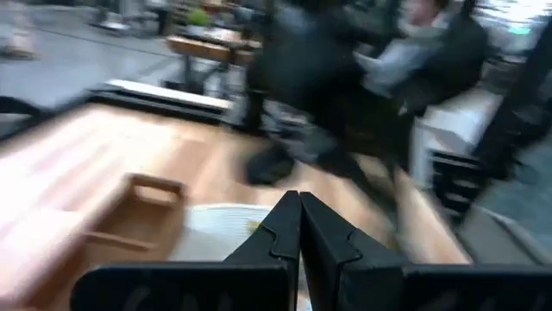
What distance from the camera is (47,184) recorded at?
37.7cm

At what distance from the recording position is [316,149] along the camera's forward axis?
0.198 metres

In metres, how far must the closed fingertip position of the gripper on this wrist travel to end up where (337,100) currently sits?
0.103

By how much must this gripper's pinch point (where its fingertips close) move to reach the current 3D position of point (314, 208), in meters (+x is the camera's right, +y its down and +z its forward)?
(0.001, -0.003, -0.021)

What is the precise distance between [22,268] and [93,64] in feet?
13.427

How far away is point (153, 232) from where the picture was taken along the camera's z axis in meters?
0.331

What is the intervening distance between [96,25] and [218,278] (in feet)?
19.893

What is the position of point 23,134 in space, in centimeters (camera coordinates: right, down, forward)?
(-43.2, -4.0, 46.9)

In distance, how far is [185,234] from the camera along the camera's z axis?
34.4 centimetres

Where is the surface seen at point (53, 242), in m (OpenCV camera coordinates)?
(-0.245, 0.092, 0.301)

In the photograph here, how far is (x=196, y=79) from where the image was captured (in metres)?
1.852

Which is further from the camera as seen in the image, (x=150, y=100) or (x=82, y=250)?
(x=150, y=100)

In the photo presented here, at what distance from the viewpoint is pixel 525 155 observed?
2.124 feet

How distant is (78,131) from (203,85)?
1.659 m

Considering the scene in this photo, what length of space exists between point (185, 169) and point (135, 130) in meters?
0.173

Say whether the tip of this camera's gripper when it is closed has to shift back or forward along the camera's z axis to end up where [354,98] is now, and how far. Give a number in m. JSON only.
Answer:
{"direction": "forward", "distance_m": 0.080}

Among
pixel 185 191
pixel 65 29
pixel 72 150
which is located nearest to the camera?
pixel 185 191

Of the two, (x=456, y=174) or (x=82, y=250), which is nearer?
(x=82, y=250)

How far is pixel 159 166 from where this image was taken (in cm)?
46.5

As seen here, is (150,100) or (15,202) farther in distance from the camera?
(150,100)

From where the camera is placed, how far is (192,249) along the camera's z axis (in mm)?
327

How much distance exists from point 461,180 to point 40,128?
2.928ft

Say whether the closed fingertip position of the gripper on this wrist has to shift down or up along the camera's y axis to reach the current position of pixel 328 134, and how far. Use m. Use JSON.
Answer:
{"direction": "up", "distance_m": 0.036}

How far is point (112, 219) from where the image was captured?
1.008 ft

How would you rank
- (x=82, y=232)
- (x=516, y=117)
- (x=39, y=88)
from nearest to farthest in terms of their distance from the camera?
(x=82, y=232)
(x=516, y=117)
(x=39, y=88)

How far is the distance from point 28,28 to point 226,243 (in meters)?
5.407

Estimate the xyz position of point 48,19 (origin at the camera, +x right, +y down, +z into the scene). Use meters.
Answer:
(-3.610, -2.173, 4.350)
